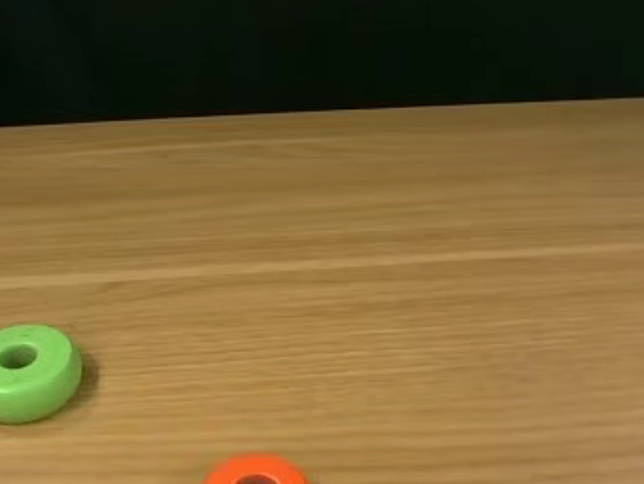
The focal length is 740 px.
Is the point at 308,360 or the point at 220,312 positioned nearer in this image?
the point at 308,360

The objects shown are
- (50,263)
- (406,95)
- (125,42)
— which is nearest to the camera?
(50,263)

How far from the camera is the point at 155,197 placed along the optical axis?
48.7 centimetres

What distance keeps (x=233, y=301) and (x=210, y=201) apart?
11.5cm

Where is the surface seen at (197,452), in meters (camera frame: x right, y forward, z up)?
(-0.051, 0.294, -0.087)

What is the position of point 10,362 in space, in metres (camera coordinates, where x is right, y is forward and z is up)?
(-0.140, 0.312, -0.053)

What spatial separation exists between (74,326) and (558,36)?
1.772 ft

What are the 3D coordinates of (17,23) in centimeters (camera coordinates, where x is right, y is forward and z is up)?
(-27.7, 66.1, 20.0)

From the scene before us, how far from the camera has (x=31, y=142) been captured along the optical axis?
55.4cm

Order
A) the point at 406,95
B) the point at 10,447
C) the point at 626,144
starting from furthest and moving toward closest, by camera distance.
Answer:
1. the point at 406,95
2. the point at 626,144
3. the point at 10,447

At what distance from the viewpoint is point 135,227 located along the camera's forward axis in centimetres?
45.1

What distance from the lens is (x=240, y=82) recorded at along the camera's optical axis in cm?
70.8

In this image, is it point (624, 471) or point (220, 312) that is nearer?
point (624, 471)

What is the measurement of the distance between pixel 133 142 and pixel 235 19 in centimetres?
18.5

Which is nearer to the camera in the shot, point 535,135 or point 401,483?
point 401,483

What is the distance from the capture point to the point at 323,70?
711 mm

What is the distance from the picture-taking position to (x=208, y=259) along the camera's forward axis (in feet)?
1.38

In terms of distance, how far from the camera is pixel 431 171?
536mm

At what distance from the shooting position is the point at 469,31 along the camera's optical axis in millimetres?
709

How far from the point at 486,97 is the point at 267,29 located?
21.8 cm

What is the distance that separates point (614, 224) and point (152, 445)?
32.3 centimetres

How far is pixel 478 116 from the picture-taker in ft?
2.06
